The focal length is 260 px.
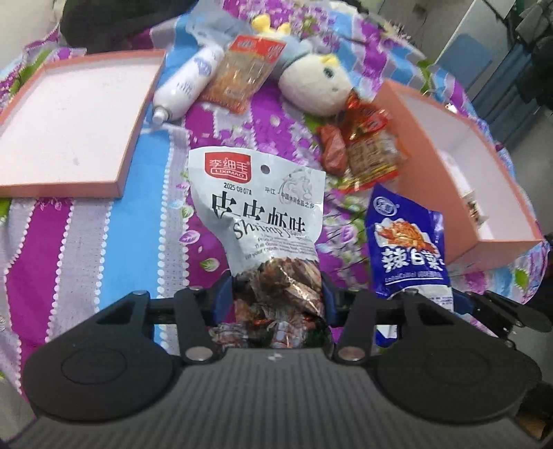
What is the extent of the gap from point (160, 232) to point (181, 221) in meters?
0.028

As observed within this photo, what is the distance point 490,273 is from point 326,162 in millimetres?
401

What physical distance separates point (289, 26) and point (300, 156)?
1.048 feet

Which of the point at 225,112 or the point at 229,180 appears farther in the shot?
the point at 225,112

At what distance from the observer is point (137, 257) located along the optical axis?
239 millimetres

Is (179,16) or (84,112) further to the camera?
(179,16)

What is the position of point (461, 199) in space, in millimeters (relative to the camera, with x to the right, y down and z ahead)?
(225, -22, 256)

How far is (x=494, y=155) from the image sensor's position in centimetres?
42.9

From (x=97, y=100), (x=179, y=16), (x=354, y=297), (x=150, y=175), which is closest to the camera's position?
(x=354, y=297)

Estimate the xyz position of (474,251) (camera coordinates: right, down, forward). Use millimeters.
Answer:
(242, 41, 245)

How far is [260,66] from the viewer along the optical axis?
0.391 meters

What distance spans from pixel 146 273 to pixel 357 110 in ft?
1.276

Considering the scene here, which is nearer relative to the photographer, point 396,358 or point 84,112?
point 396,358

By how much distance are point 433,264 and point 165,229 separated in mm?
274

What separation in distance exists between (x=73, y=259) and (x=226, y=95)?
0.335m

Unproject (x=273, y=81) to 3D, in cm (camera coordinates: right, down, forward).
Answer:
(-0.6, -27.4, 47.4)

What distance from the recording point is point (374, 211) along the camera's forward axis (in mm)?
231

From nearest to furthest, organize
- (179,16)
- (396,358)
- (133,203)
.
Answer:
(396,358) → (133,203) → (179,16)

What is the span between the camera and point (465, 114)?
75.6 centimetres

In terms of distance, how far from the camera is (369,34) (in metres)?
0.618

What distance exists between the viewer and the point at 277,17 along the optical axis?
49.8 centimetres

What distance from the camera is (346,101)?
0.404 m

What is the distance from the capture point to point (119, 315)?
74 millimetres
